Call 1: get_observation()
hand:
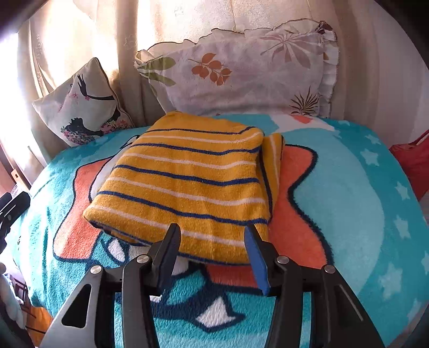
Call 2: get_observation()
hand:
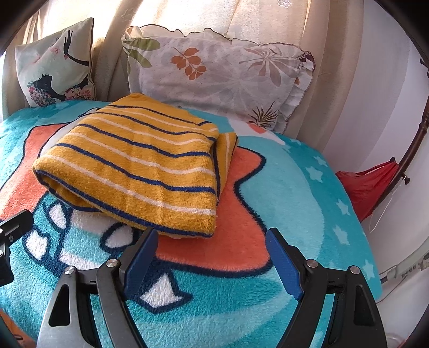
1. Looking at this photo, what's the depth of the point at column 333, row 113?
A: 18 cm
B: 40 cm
B: 40 cm
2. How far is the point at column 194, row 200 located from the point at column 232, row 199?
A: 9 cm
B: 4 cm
A: 9 cm
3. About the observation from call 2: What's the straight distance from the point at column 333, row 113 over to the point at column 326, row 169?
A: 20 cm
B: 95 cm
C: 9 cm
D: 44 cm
A: 20 cm
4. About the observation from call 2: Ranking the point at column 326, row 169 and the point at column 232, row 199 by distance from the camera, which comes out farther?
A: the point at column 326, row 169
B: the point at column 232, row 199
A: the point at column 326, row 169
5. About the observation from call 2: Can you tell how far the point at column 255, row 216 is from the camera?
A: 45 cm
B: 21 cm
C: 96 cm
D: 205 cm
B: 21 cm
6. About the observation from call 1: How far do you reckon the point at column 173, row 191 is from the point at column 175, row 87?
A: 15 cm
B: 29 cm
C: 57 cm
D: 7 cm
B: 29 cm
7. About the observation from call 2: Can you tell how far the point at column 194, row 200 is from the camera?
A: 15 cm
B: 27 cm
A: 15 cm
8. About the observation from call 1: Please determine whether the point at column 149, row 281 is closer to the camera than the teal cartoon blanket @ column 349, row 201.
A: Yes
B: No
A: Yes
